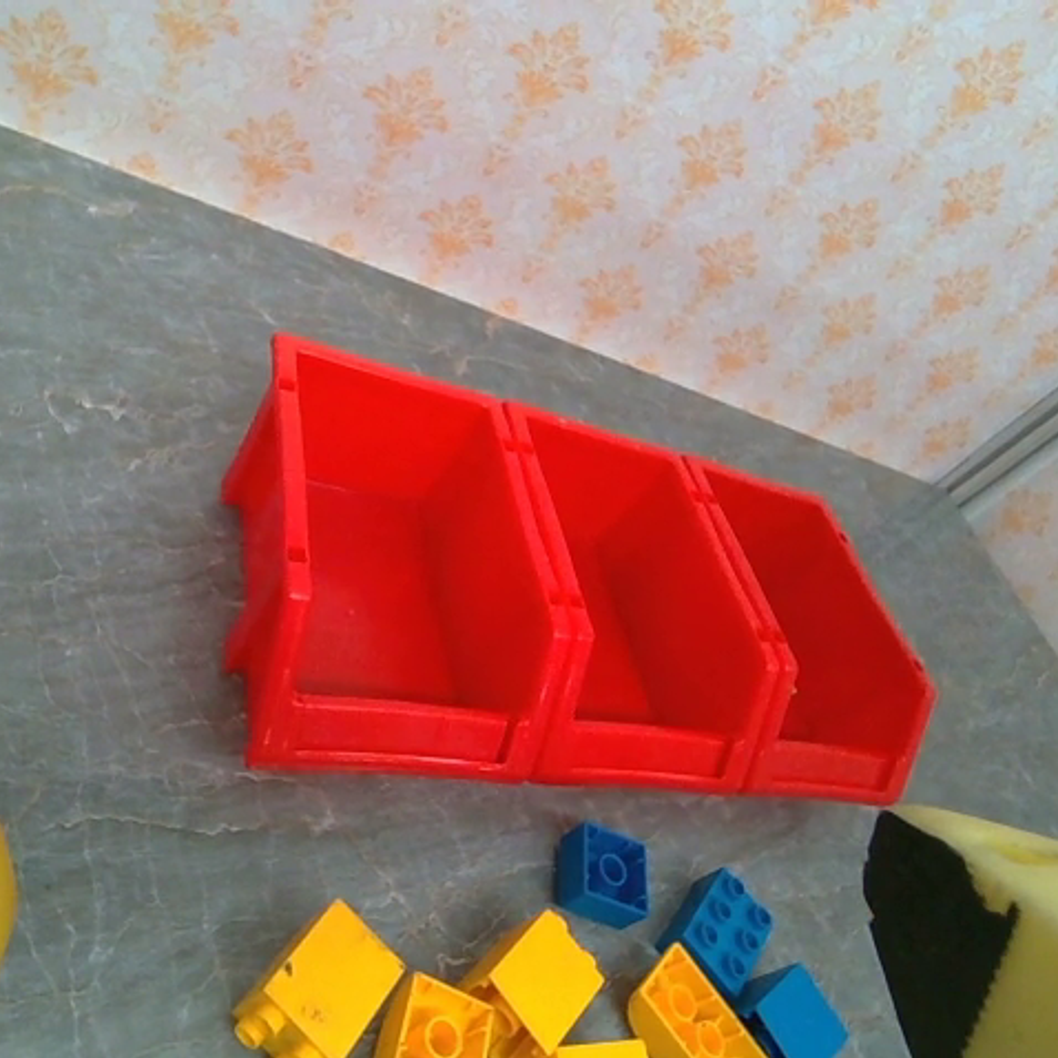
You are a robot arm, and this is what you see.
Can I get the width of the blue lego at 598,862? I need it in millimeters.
39mm
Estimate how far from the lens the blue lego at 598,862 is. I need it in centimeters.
35.8cm
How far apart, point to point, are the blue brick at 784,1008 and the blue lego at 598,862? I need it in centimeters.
9.1cm
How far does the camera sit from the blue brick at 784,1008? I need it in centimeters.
34.4cm
